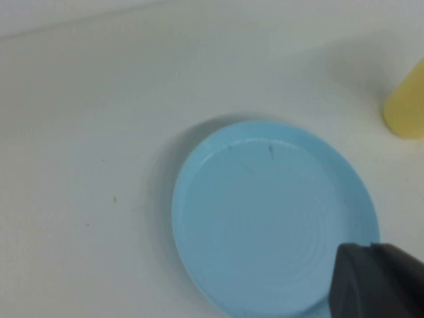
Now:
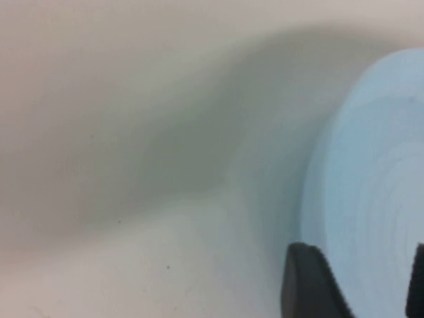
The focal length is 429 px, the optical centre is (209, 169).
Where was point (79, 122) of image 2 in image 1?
[143, 138]
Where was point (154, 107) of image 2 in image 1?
[176, 126]
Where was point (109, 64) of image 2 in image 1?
[152, 111]
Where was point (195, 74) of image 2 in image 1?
[194, 108]
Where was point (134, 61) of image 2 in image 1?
[163, 108]
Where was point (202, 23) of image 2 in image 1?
[193, 84]
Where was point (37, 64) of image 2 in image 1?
[121, 117]
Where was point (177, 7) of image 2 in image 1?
[180, 80]
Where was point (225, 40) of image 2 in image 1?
[207, 90]
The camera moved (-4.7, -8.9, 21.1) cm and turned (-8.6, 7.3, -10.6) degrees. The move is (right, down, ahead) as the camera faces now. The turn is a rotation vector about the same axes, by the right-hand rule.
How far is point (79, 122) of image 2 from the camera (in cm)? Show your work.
Match in image 1: (143, 138)
Lens distortion: small
With the camera's turn undone = (143, 138) rotated by (8.6, -7.3, 10.6) degrees = (97, 53)
Disparity in y = 53 - 122 = -69 px
Pixels from centre = 53 - 169 = -116 px
Depth = (focal length * move down - pixels from centre * move ahead) / disparity = (429 * (-8.9) - (-116) * 21.1) / (-69) = (-3818.1 - (-2447.6)) / (-69) = -1370.5 / (-69) = 19.9 cm
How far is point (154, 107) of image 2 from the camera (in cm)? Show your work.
Match in image 1: (176, 126)
Lens distortion: small
With the camera's turn undone = (176, 126) rotated by (8.6, -7.3, 10.6) degrees = (134, 48)
Disparity in y = 48 - 107 = -59 px
Pixels from centre = 48 - 169 = -121 px
Depth = (focal length * move down - pixels from centre * move ahead) / disparity = (429 * (-8.9) - (-121) * 21.1) / (-59) = (-3818.1 - (-2553.1)) / (-59) = -1265 / (-59) = 21.4 cm
